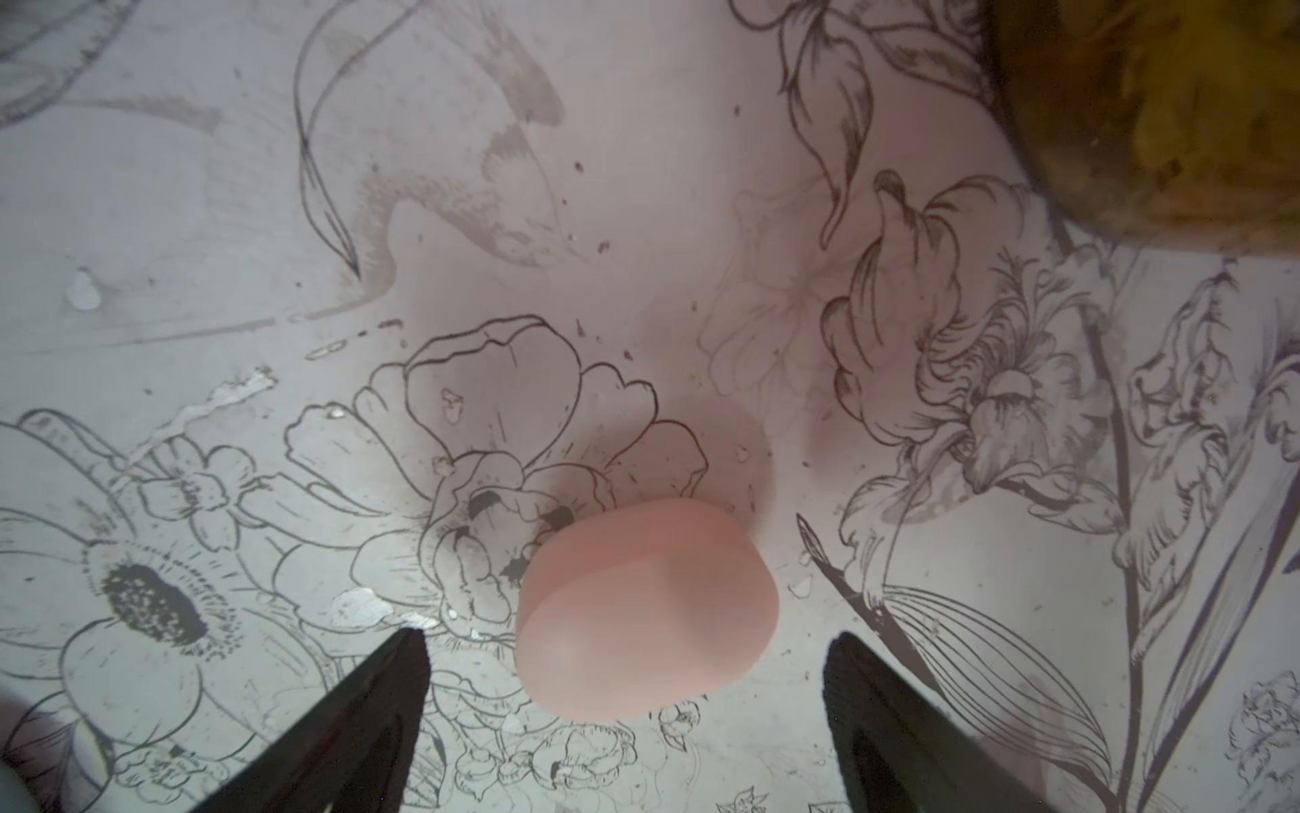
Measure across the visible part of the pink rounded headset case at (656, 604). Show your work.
Real span ≈ 5.6 cm
Endpoints: (516, 646), (769, 571)
Apparent span = √((769 − 516)² + (646 − 571)²) = 264 px
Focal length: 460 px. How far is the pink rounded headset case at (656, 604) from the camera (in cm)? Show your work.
Depth = focal length × real span / apparent span = 460 × 5.6 / 264 = 9.8 cm
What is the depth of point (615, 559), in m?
0.094
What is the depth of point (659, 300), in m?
0.102
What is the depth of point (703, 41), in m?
0.088
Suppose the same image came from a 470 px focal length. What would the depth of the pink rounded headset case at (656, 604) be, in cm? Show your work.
Depth = focal length × real span / apparent span = 470 × 5.6 / 264 = 10.0 cm
